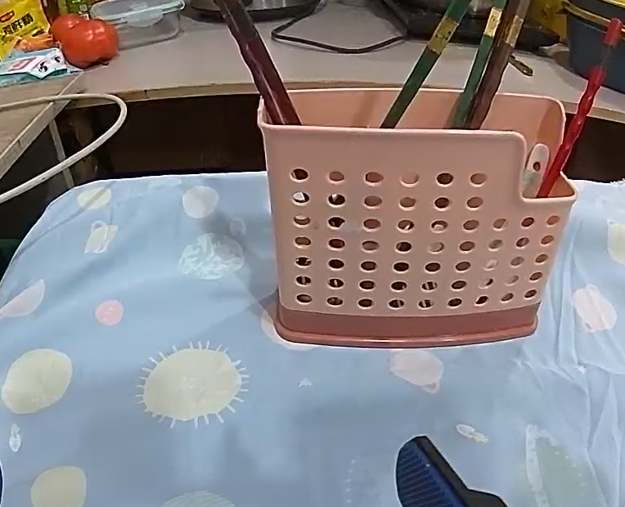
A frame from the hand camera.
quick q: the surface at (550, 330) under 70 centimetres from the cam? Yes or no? yes
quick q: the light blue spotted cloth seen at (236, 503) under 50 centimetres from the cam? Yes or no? yes
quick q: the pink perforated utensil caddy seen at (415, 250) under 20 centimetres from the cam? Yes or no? no
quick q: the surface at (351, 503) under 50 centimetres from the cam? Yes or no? yes
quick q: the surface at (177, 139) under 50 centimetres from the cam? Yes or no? no
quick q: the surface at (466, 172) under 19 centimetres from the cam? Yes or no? no
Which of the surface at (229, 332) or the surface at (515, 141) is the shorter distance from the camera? surface at (515, 141)
